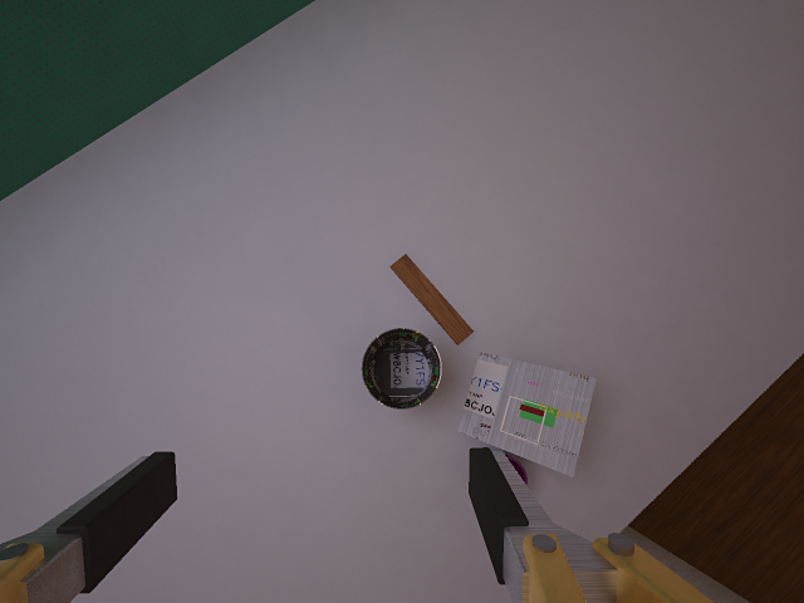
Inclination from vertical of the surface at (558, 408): 51°
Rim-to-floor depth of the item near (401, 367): 9.7 cm
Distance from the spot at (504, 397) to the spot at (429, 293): 15.9 cm
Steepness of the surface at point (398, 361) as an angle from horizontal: 0°
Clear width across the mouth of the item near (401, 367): 8.0 cm
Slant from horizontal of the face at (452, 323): 0°
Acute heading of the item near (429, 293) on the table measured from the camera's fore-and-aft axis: 41°
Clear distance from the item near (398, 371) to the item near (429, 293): 3.9 cm
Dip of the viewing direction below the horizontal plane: 78°
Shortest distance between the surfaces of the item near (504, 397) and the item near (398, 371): 5.2 cm
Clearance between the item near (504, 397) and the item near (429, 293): 2.5 cm
